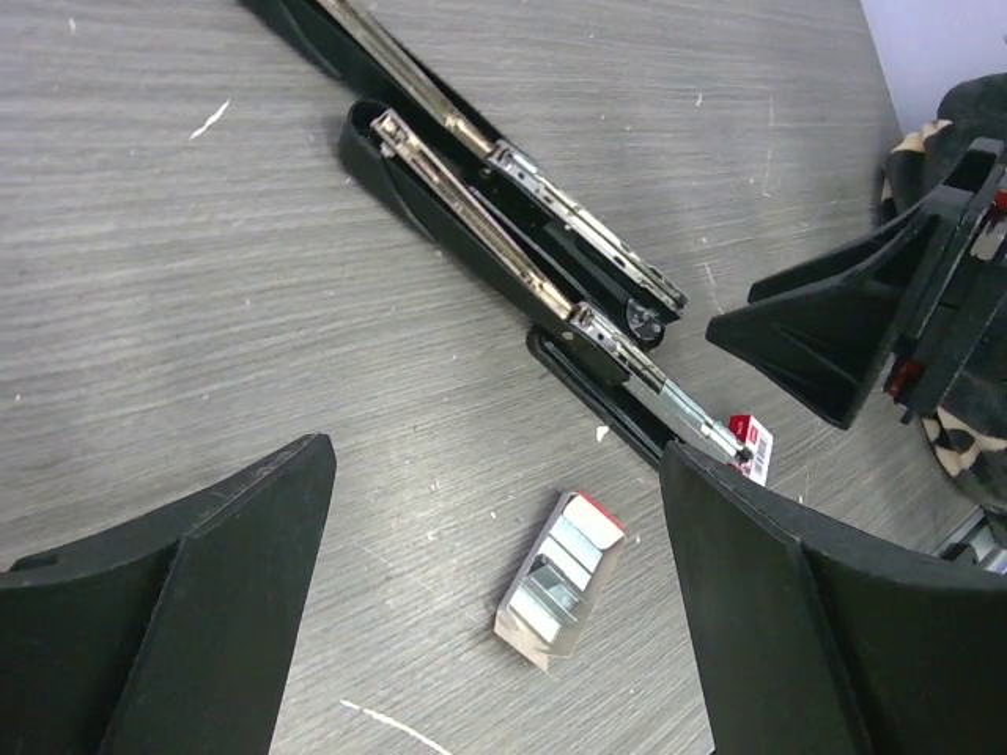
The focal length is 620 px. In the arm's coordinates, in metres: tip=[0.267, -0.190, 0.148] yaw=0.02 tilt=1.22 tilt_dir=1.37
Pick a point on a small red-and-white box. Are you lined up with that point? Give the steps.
Small red-and-white box: at (749, 431)
Going straight down, the gripper lands at: (330, 492)
Error right in the picture ~ 0.241 m
Error up in the picture ~ 0.047 m
Picture right, in the arm's axes = (cos(yaw), sin(yaw)) = (cos(0.02), sin(0.02)) = (1.000, 0.020)
Picture up, in the arm's axes = (-sin(yaw), cos(yaw)) = (-0.020, 1.000)
Move = error right * picture right + error up * picture up = 0.241 * (1.000, 0.020) + 0.047 * (-0.020, 1.000) = (0.240, 0.052) m
Target = tip + move = (0.267, -0.190) + (0.240, 0.052) = (0.507, -0.138) m
Length of the move = sqrt(0.240**2 + 0.052**2) = 0.246 m
Lined up (within 0.02 m)? 0.246 >= 0.02, so no
